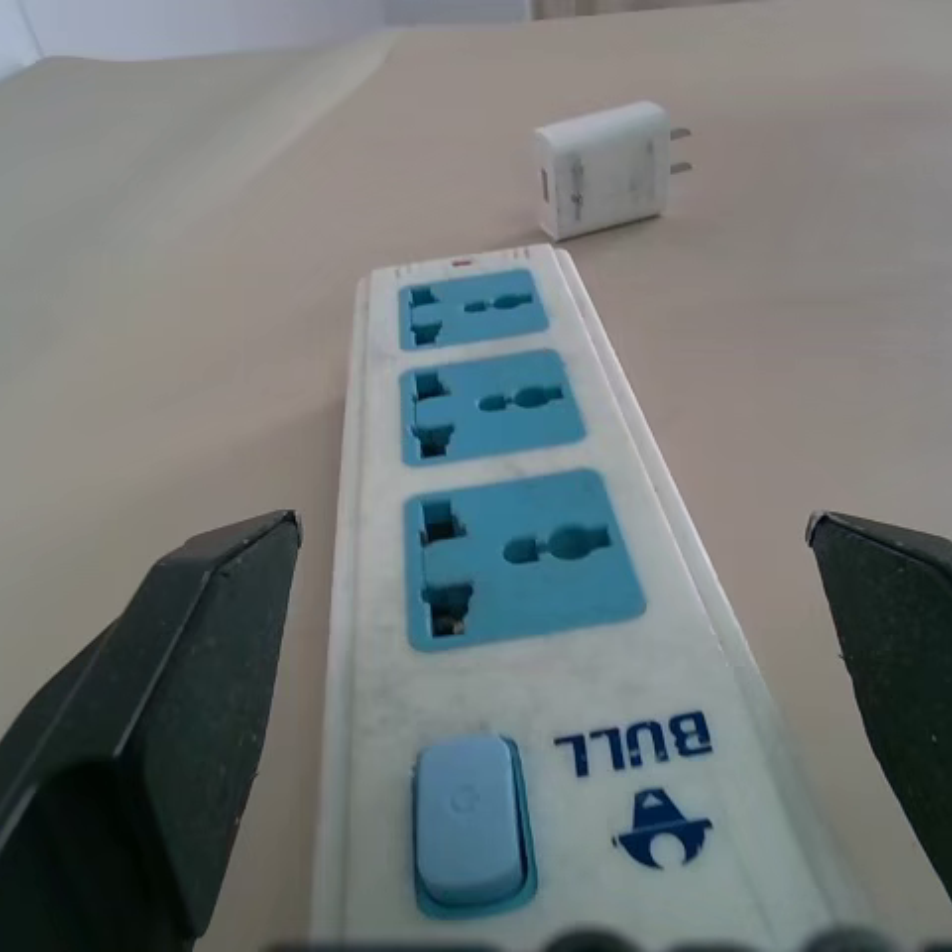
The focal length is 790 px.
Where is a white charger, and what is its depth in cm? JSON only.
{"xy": [603, 167], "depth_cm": 25.8}
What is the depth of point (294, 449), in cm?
19.4
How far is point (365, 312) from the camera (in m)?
0.186
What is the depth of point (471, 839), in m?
0.082
